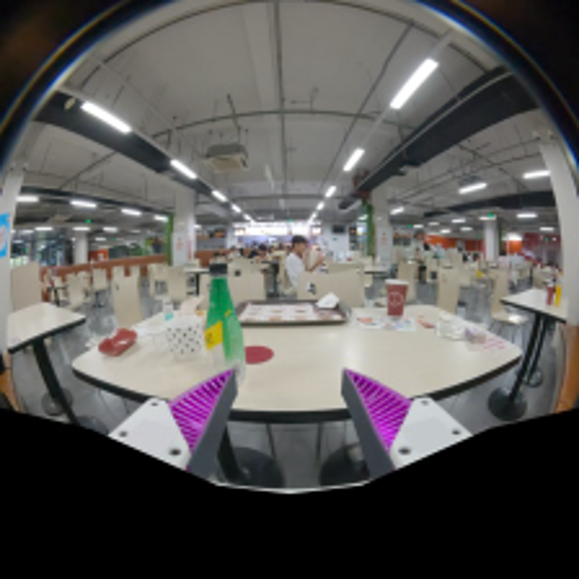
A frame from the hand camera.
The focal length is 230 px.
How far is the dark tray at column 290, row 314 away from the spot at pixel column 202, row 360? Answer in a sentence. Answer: Measured point to point, the dark tray at column 290, row 314 and the spot at pixel column 202, row 360 are 40.1 cm apart.
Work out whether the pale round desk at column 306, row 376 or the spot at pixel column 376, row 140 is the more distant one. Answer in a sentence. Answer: Checking the pale round desk at column 306, row 376 against the spot at pixel column 376, row 140, the farther from the camera turns out to be the spot at pixel column 376, row 140.
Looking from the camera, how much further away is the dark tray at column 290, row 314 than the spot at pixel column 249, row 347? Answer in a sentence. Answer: Taking the spot at pixel column 249, row 347 as the reference, the dark tray at column 290, row 314 is farther away by 27.0 cm.
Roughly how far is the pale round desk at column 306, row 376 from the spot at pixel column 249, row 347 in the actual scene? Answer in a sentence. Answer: Going straight from the pale round desk at column 306, row 376 to the spot at pixel column 249, row 347 covers 18.2 cm.
